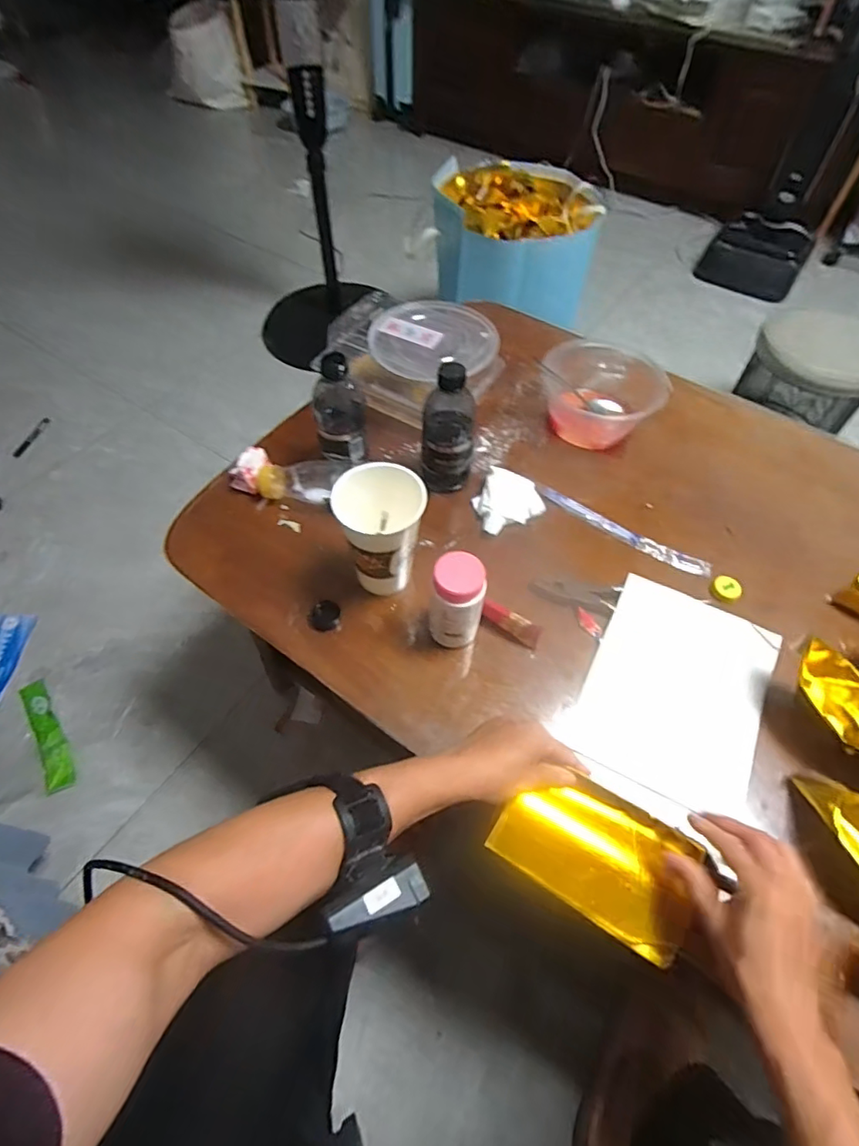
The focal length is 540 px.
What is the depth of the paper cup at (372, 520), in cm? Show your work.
Edges: (378, 461), (378, 595)
True size ≈ 13.9 cm
Size in pixels = 595 - 461 = 134 px
Depth = focal length · true size / size in pixels = 540 · 13.9 / 134 = 56.0 cm
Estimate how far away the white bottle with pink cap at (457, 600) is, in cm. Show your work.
Edges: (461, 550), (453, 649)
True size ≈ 9.8 cm
Size in pixels = √((461 - 453)² + (649 - 550)²) = 99 px
Depth = focal length · true size / size in pixels = 540 · 9.8 / 99 = 53.5 cm
